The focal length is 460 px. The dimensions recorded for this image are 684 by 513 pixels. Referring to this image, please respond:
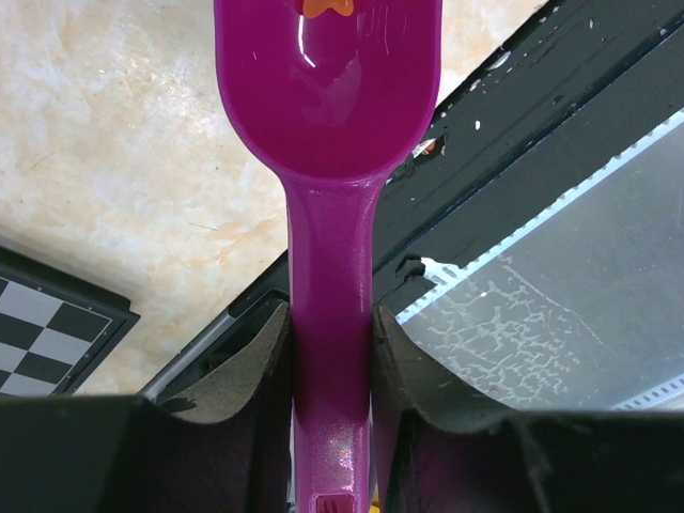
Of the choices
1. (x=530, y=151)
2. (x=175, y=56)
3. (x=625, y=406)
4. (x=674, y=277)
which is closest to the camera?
(x=175, y=56)

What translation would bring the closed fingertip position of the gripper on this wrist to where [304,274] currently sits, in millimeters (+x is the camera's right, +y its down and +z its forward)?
(-8, -15, -27)

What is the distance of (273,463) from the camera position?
0.273 feet

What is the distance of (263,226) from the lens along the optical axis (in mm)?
327

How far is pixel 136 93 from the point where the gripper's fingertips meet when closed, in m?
0.189

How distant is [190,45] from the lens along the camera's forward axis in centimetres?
24.1

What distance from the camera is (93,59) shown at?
0.239 metres

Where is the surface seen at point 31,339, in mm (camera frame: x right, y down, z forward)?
(-238, 64, 347)

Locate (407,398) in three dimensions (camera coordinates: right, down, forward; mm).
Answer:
(11, 24, 79)

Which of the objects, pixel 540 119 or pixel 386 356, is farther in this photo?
pixel 540 119

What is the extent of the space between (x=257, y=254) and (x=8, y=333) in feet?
0.648

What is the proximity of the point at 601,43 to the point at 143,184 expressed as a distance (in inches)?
11.28

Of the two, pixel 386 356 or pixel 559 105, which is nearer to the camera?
pixel 386 356

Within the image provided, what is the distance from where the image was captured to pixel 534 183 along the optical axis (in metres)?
0.322

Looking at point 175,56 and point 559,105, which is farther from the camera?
point 559,105

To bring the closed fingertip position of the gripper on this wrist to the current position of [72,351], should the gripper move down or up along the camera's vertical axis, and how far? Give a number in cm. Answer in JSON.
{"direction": "down", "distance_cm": 5.6}

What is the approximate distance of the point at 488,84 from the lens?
27.4 centimetres

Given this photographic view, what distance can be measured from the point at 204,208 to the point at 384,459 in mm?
244

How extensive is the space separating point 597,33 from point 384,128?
217 millimetres

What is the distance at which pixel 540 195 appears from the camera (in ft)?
1.081

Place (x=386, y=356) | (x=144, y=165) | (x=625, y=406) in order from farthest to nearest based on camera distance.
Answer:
(x=625, y=406)
(x=144, y=165)
(x=386, y=356)

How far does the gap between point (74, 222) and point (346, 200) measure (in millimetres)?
261

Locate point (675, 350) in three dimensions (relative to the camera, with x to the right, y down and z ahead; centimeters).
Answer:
(35.6, 10.0, 49.3)

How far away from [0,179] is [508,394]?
50.5cm

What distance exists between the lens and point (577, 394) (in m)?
0.534

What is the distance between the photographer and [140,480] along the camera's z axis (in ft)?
0.116

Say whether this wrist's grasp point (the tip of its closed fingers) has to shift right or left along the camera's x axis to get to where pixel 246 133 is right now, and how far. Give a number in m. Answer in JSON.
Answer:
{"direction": "left", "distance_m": 0.021}
